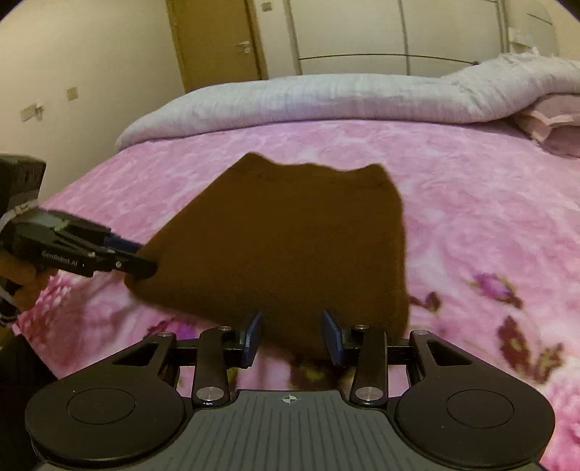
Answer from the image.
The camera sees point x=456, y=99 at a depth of sixty-seven centimetres.
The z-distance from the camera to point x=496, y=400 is five centimetres.
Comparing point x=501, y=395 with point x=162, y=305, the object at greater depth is point x=162, y=305.
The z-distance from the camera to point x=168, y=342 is eight centimetres.
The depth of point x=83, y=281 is twenty-seven centimetres.
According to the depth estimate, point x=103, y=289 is twenty-six centimetres from the camera.
